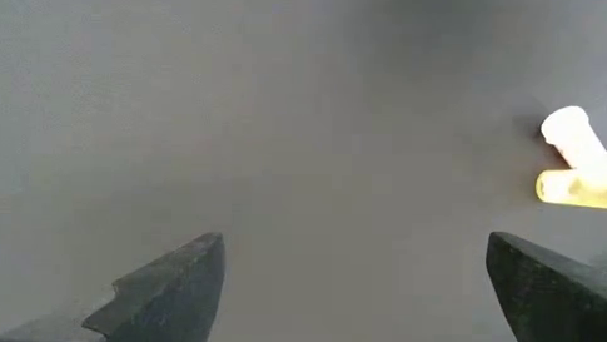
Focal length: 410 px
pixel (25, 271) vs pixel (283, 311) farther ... Pixel (283, 311)
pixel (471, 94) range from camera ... 10.0in
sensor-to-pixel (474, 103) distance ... 10.0in
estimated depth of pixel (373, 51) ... 9.0in
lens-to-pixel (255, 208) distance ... 8.2in
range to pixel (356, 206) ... 9.0in
